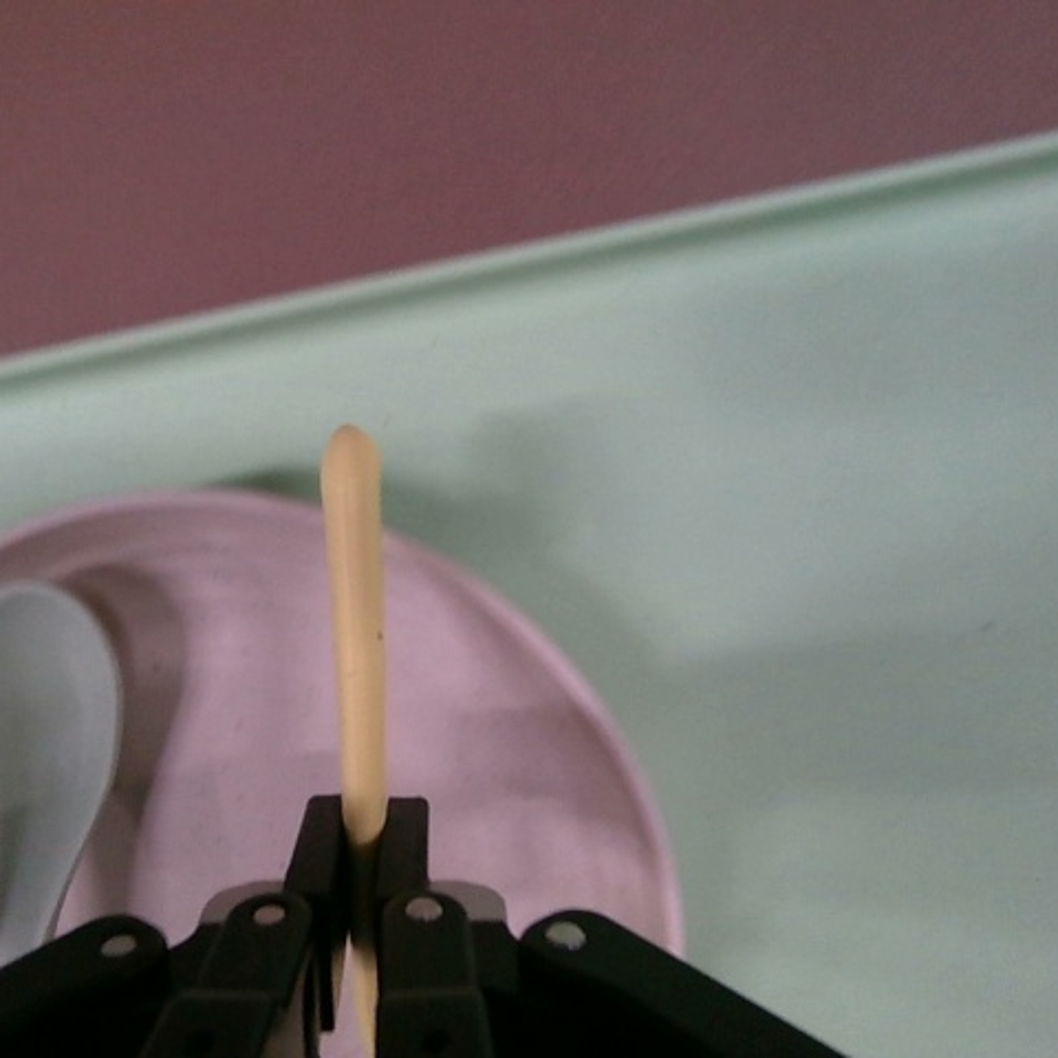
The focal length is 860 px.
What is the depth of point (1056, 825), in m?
0.19
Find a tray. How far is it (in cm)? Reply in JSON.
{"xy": [783, 450], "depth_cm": 18.3}
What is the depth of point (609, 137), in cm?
18.0
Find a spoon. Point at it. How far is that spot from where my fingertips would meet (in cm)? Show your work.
Where the fingertips would meet: at (368, 843), depth ≈ 16.4 cm
Spoon: at (45, 671), depth ≈ 18.8 cm
Forward = object depth - fingertip depth = 18.8 - 16.4 = 2.4 cm
Right of the fingertips ≈ -7.3 cm
Down from the fingertips ≈ -2.9 cm
Straight-line distance = √(forward² + right² + down²) = √(2.4² + (-7.3)² + (-2.9)²) = 8.2 cm
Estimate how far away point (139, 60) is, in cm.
18.8
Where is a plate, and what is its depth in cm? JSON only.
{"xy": [206, 583], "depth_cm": 19.6}
